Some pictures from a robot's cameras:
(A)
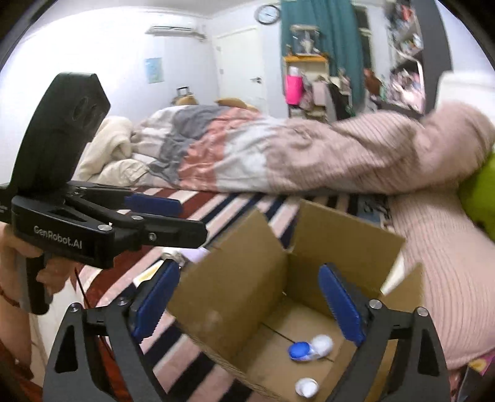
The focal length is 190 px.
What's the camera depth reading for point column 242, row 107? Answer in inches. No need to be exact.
around 31 inches
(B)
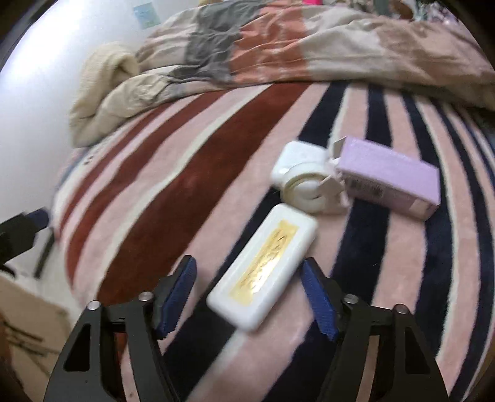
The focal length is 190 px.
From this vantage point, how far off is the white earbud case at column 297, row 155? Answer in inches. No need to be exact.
around 6 inches
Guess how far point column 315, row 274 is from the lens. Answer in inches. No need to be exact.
around 4 inches
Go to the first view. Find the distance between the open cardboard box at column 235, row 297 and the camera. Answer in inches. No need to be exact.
around 7 inches
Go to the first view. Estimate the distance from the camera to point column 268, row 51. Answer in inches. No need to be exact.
around 87 inches
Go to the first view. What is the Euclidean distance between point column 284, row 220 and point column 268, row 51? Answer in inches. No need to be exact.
around 121 inches
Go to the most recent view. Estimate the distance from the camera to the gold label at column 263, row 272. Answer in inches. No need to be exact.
around 4 inches
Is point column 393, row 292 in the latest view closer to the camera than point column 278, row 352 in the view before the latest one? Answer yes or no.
yes
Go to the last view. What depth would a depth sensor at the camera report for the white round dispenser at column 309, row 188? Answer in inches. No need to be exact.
around 5 inches
